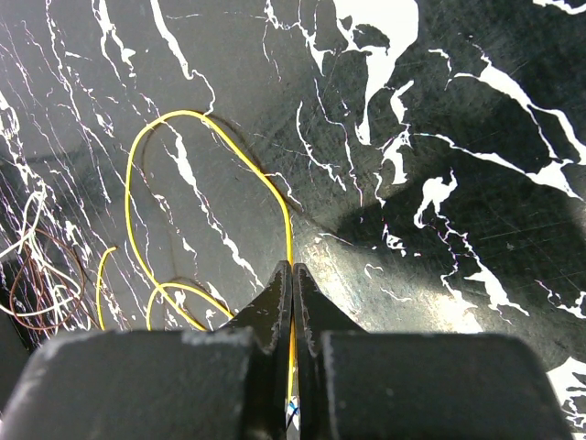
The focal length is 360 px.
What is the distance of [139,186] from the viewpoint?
0.234 meters

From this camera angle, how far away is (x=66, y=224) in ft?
1.061

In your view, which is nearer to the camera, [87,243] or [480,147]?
[480,147]

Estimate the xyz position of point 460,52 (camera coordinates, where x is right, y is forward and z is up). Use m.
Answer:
(0.050, 0.109, 0.053)

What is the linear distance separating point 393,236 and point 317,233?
0.036m

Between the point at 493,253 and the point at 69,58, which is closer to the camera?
the point at 493,253

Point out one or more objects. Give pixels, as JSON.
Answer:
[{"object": "yellow cable", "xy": [271, 186]}]

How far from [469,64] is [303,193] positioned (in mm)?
80

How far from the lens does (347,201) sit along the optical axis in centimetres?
14.8

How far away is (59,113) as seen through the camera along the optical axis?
26.7 centimetres

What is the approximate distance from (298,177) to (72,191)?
0.230 m

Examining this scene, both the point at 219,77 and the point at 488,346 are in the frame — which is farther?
the point at 219,77

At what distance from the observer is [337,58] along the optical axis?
132mm

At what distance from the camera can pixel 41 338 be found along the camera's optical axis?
495mm

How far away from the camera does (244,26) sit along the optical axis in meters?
0.150

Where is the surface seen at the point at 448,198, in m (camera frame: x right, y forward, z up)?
(0.053, 0.125, 0.009)

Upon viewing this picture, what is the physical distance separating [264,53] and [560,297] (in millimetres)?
141

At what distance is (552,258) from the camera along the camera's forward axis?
0.112 meters
